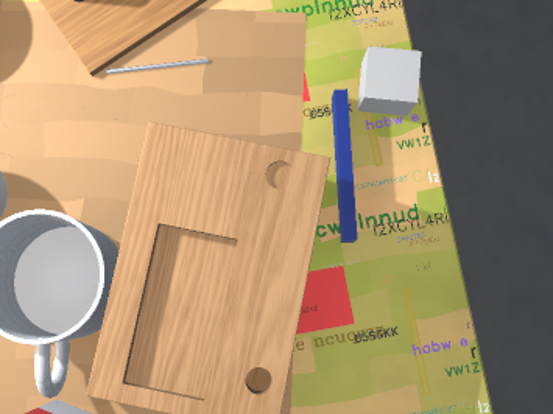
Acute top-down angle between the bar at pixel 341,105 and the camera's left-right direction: 87 degrees
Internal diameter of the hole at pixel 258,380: 0.017 metres
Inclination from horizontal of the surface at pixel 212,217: 0 degrees
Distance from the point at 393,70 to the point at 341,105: 0.044 metres
